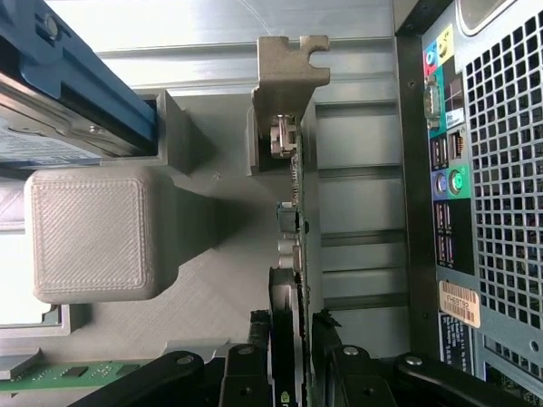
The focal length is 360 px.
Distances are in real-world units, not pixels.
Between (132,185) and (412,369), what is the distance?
8.4 cm

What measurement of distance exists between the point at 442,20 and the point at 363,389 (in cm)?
18.2

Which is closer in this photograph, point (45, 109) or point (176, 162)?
point (45, 109)

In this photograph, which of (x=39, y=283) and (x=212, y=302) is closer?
(x=39, y=283)

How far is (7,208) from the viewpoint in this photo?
0.687 ft

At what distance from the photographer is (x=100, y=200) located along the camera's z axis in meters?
0.073

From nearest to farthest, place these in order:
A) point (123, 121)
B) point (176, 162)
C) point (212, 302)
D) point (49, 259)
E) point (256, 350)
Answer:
point (49, 259)
point (256, 350)
point (123, 121)
point (176, 162)
point (212, 302)

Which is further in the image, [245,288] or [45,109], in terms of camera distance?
[245,288]

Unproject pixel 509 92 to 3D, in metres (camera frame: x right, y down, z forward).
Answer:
(0.093, -0.043, 0.137)

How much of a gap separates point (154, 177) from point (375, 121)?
0.176 m

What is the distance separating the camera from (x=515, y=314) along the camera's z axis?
138 mm

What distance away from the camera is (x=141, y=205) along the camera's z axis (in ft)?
0.240

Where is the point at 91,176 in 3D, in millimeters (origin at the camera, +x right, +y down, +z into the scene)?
(-37, -6, 74)

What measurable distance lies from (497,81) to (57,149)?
0.611 ft

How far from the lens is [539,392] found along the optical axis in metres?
0.147

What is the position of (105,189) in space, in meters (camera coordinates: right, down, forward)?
(-0.034, -0.003, 0.073)

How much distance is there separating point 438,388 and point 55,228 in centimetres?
9.6

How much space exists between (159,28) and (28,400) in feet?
0.778

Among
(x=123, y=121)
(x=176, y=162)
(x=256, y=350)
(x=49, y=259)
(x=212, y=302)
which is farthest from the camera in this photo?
(x=212, y=302)

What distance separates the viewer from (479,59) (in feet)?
0.507

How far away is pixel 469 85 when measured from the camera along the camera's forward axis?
0.163 meters

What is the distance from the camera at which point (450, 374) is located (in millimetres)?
89

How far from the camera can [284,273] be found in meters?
0.151
